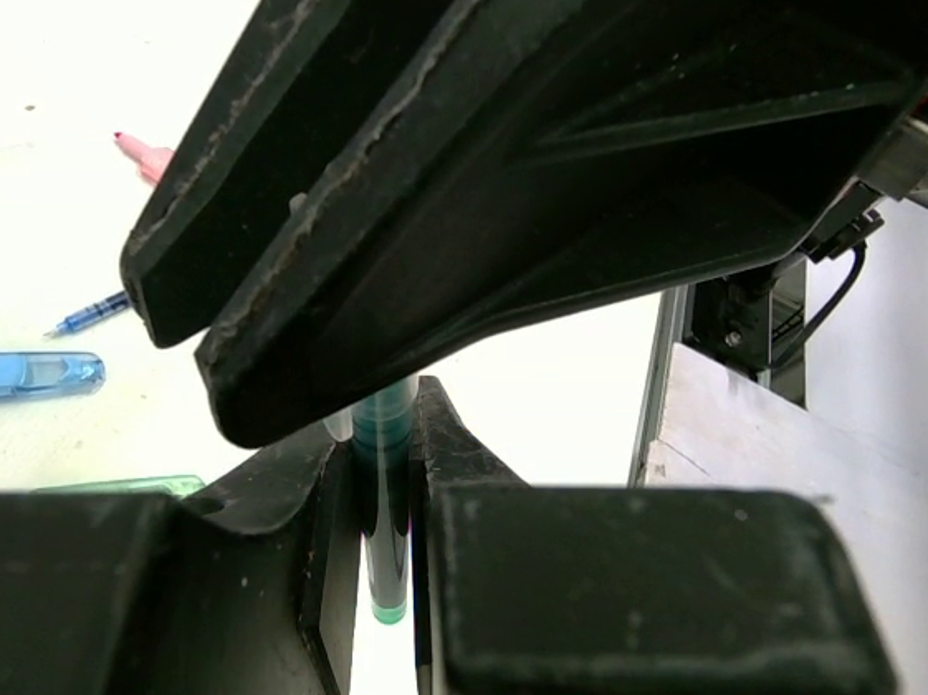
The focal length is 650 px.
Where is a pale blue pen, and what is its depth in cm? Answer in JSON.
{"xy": [38, 374], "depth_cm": 34.9}
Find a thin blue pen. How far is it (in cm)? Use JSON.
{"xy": [113, 305], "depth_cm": 38.8}
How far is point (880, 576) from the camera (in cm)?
44.1
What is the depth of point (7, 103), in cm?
44.7
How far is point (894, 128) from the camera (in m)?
0.08
